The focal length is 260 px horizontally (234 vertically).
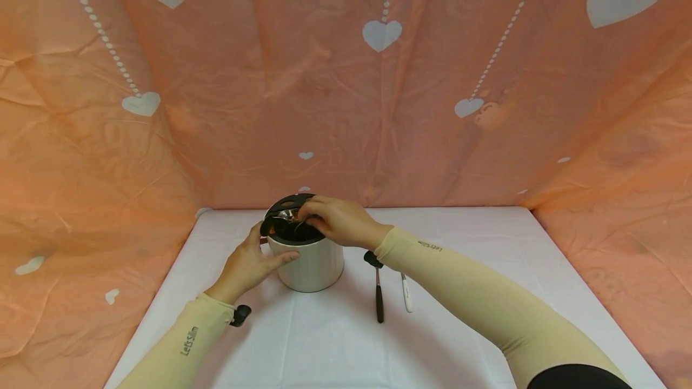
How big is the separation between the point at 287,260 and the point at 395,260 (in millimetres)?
202

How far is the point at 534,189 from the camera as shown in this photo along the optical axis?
0.740 metres

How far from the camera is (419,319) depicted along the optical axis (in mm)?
543

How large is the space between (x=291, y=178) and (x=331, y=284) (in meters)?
0.306

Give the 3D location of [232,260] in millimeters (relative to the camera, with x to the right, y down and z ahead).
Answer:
(-208, 133, 455)

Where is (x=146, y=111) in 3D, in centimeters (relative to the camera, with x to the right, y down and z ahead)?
(-37.7, -16.9, 47.5)

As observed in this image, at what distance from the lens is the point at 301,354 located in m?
0.495

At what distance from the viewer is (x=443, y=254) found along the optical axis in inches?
13.83

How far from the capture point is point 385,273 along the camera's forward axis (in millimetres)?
632

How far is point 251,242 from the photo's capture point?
1.531 ft

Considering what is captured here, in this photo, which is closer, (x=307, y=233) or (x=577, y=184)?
(x=307, y=233)

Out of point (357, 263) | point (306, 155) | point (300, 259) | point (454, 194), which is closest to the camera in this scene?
point (300, 259)

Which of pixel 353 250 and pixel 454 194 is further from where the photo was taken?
pixel 454 194

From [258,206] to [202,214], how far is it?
0.171 meters

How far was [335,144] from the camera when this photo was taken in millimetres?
567

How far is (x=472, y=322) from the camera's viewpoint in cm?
32.3

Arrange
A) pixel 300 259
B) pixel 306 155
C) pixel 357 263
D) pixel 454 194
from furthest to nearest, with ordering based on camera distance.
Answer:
pixel 454 194 > pixel 357 263 > pixel 306 155 > pixel 300 259

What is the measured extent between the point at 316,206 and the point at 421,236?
39.0cm

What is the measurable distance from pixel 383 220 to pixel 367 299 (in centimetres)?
25.0

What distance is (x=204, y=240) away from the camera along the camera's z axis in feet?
2.295

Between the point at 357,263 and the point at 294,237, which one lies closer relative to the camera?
the point at 294,237

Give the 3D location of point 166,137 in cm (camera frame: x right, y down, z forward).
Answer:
(-38.1, -13.1, 53.4)

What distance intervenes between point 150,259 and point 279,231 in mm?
340
